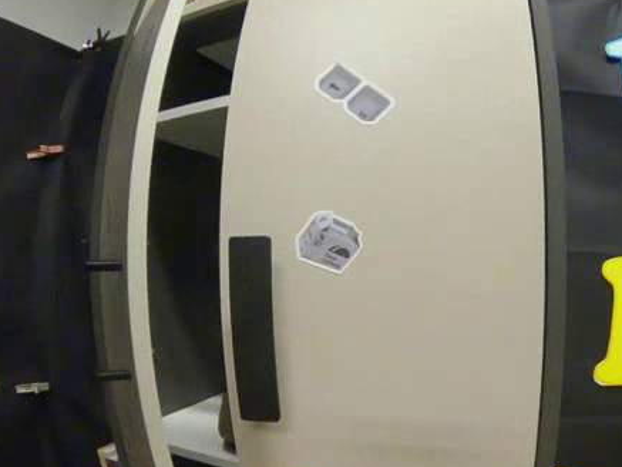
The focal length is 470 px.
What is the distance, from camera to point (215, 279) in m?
0.74

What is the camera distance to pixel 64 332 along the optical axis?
1190mm

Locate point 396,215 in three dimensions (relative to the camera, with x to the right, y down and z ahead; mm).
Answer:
(61, -15, 323)

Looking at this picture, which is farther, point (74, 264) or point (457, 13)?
point (74, 264)

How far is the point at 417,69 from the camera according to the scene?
0.33 meters

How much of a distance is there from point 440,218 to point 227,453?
15.70 inches

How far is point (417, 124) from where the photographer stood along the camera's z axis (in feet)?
1.08

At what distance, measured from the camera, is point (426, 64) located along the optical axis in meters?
0.33

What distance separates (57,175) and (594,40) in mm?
1554

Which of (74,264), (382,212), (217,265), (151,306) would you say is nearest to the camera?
(382,212)

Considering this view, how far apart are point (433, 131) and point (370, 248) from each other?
0.11m

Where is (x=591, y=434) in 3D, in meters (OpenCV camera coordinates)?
(0.608, 0.514, 0.777)

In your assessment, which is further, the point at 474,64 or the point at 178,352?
the point at 178,352

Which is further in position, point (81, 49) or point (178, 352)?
point (81, 49)

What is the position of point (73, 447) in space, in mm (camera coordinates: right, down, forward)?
(-798, 696, 1130)

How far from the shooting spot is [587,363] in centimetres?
80.0

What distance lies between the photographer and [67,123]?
129.1 cm

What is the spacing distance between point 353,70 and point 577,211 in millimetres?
729

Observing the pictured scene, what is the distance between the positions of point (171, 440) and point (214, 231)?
1.257ft

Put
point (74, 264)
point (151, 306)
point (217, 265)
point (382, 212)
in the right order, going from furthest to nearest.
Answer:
point (74, 264) → point (217, 265) → point (151, 306) → point (382, 212)

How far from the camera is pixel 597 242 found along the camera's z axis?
81.7cm

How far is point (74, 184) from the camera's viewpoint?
125.7cm

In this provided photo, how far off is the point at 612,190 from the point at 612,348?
398mm
